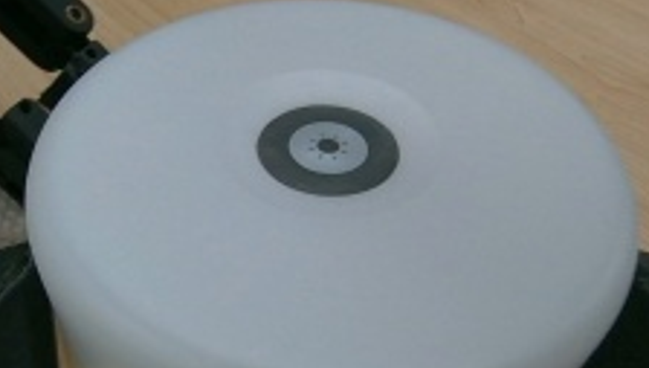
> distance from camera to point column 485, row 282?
6.8 cm.
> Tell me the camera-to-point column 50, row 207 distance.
Its depth is about 6.9 cm.
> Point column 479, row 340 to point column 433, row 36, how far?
Best guess: 5.2 cm.
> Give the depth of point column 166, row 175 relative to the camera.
That's 7.4 cm.
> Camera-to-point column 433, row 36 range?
Maybe 10.0 cm.
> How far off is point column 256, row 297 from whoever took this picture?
It's roughly 6.3 cm from the lens.
